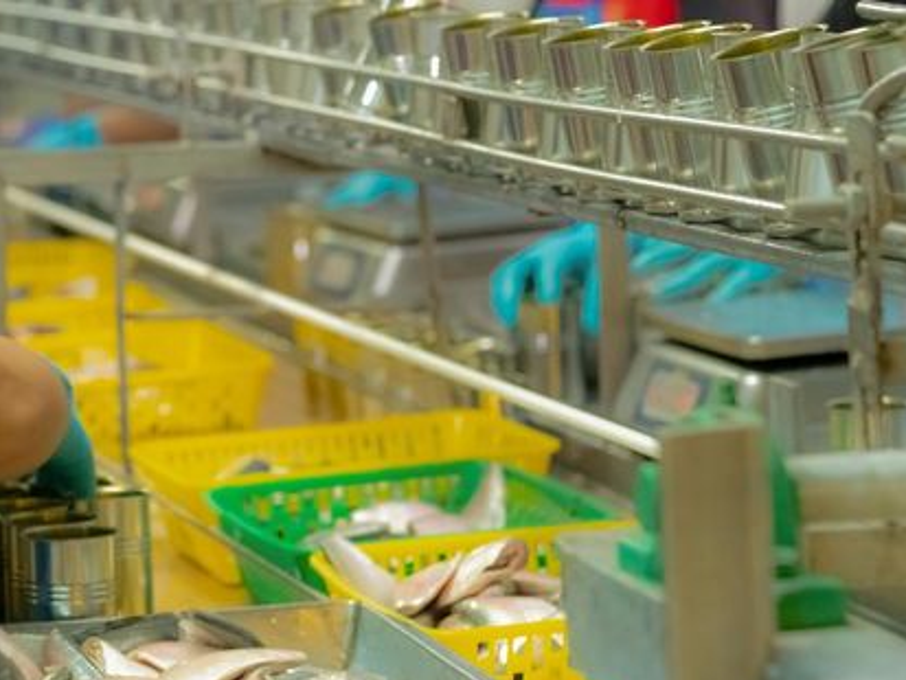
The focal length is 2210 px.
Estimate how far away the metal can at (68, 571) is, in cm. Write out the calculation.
Endpoints: (20, 571), (116, 571)
Real size ≈ 10.0 cm
Apparent size = 116 - 20 = 96 px
Depth = focal length · real size / apparent size = 2210 · 10.0 / 96 = 230.2 cm
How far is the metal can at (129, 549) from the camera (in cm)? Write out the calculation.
Endpoints: (119, 485), (129, 615)
Real size ≈ 14.5 cm
Apparent size = √((129 - 119)² + (615 - 485)²) = 130 px
Depth = focal length · real size / apparent size = 2210 · 14.5 / 130 = 246.5 cm
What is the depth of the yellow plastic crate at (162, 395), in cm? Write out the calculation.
Endpoints: (27, 340), (273, 362)
Real size ≈ 37.3 cm
Apparent size = √((273 - 27)² + (362 - 340)²) = 247 px
Depth = focal length · real size / apparent size = 2210 · 37.3 / 247 = 333.7 cm
